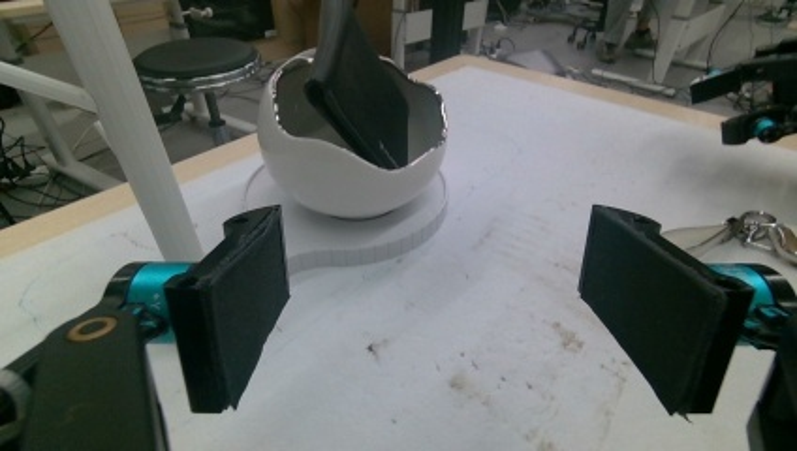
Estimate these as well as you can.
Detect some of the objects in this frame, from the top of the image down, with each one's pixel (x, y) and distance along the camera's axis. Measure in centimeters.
black round stool: [205, 66], 98.9 cm
black wallet: [348, 85], 24.1 cm
white ceramic bowl: [301, 151], 24.4 cm
white round stand: [312, 239], 28.8 cm

